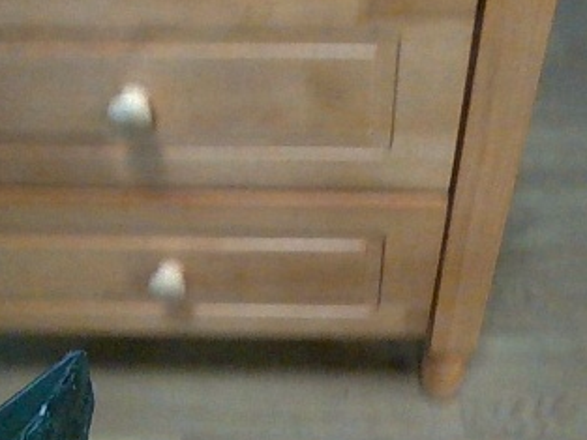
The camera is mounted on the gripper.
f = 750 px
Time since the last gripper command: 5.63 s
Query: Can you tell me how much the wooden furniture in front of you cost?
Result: I can't tell its price from what I see.
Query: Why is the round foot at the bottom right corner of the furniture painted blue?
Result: It isn't blue; the foot is an orange-brown wood colour.
Query: What's the distance from my viewpoint to the drawer at pixel (130, 83)?
Result: roughly 16.5 in
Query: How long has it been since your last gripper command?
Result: It has been 5.63 s since my last gripper command.
Query: How much more distant from the viewpoint is the spot at (366, 313) than the spot at (134, 118)?
Result: roughly 5.5 in
Query: What distance separates the spot at (456, 70) from the camera?
Result: roughly 15.9 in
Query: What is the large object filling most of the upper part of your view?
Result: A wooden chest of drawers
Query: From where this photo was taken, how far away is the spot at (132, 122)?
Result: roughly 16.6 in
